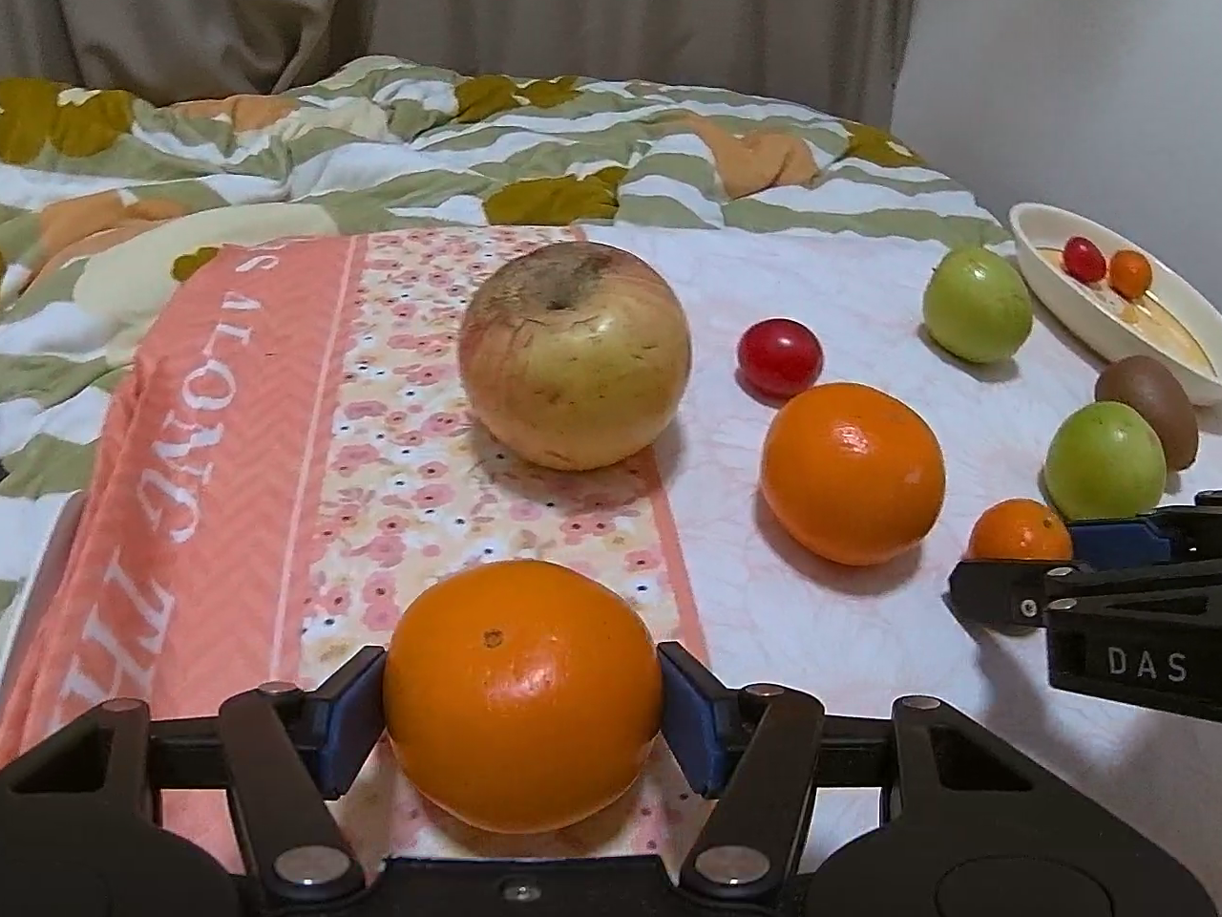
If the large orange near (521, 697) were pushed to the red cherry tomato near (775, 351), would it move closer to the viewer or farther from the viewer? farther
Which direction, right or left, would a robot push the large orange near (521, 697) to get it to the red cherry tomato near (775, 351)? right
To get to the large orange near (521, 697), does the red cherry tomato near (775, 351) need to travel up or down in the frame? down
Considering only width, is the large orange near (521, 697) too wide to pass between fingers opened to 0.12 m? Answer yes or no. No
